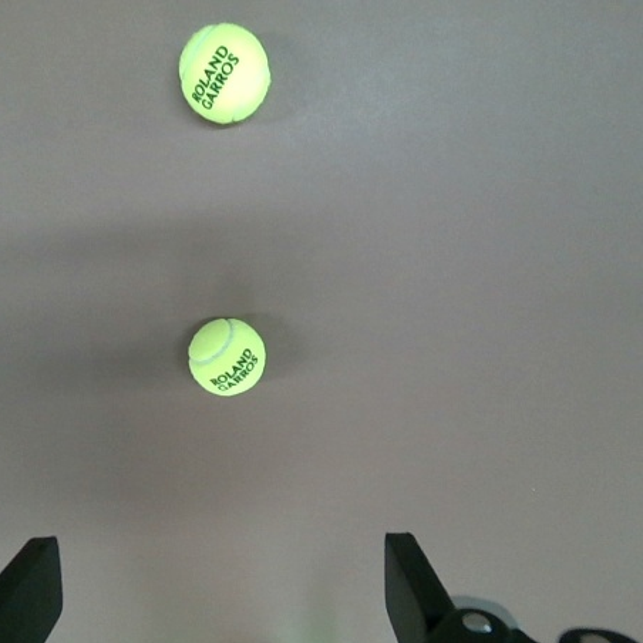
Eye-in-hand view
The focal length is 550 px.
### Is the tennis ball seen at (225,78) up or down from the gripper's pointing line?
up

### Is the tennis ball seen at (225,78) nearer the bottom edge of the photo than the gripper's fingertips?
no

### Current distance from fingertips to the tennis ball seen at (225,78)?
33.4 cm

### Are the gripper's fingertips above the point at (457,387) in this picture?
no

